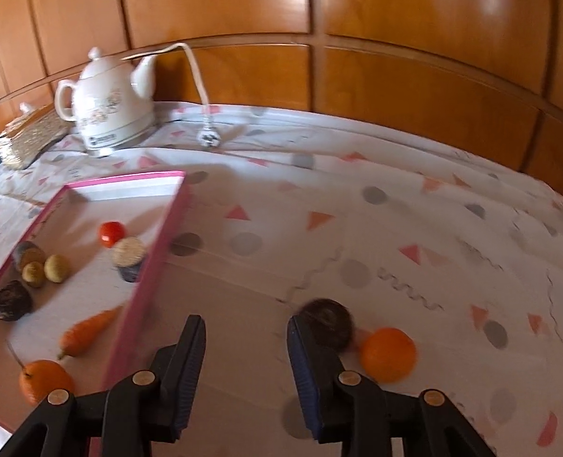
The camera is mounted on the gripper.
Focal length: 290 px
Say the depth of the dark round fruit near (329,321). A rough figure will do.
Answer: around 19 centimetres
I'd like the distance from the camera to the tomato near (112,233). A rough figure will do.
Answer: around 25 centimetres
Under 7 centimetres from the camera, the carrot near (87,334)? (yes/no)
Answer: no
How much farther from the camera is the white kettle near (108,110) than the patterned tablecloth near (441,247)? A rough figure will do.
Answer: around 11 centimetres
At what distance from the camera does point (112,321) appear? A rough figure will do.
Answer: around 20 centimetres
